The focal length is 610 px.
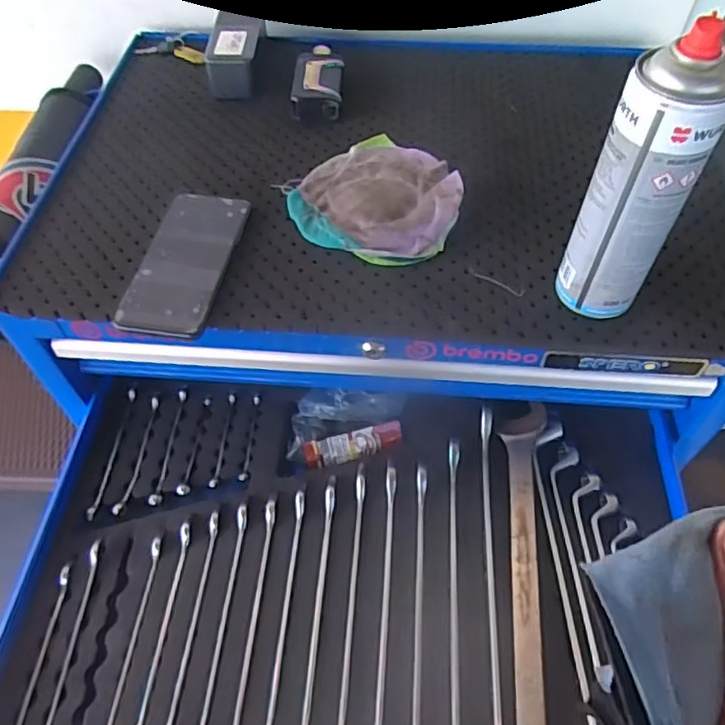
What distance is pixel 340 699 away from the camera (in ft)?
1.591

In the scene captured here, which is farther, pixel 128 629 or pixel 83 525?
pixel 83 525

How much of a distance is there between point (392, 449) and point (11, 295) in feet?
1.239

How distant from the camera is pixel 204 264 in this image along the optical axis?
1.721 feet

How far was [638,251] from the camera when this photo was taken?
0.449m

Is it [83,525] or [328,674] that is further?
[83,525]

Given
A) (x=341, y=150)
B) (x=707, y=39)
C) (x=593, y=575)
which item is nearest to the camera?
(x=593, y=575)

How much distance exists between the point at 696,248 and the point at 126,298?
1.643 ft

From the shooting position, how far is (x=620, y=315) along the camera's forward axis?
0.509 metres

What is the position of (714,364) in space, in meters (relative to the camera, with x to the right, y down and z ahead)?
(0.290, 0.002, 0.502)

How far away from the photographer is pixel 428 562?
54.4 cm

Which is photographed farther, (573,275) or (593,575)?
(573,275)

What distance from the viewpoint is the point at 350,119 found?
664mm

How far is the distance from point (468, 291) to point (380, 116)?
0.262m

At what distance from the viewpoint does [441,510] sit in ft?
1.864

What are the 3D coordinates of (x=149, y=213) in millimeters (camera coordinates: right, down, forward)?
(-204, -143, 583)

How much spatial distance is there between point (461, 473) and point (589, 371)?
157 millimetres

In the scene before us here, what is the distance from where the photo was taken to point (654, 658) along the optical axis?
187 millimetres

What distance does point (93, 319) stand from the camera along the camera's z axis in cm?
51.5

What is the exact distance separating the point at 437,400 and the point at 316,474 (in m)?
0.142

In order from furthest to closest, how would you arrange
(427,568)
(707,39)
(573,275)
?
(427,568)
(573,275)
(707,39)

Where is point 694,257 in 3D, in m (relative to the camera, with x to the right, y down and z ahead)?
(0.294, -0.093, 0.538)

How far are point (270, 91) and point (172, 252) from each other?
0.269m
